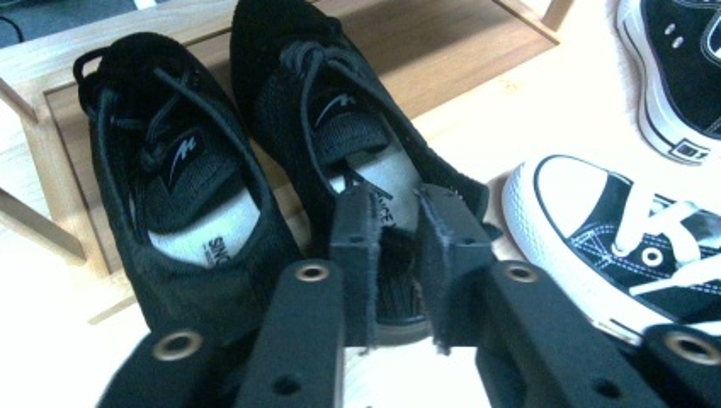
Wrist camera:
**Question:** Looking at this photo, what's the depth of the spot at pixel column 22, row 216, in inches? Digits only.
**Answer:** 7

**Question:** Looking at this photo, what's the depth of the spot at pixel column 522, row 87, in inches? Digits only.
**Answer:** 13

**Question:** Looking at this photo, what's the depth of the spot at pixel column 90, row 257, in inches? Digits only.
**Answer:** 9

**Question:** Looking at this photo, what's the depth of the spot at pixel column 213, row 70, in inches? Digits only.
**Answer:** 13

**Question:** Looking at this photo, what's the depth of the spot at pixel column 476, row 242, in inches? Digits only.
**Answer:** 3

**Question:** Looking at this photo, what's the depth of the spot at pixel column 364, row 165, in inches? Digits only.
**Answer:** 7

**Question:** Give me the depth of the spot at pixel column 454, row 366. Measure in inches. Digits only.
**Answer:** 8

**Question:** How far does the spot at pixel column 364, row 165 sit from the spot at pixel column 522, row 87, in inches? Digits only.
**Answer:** 9

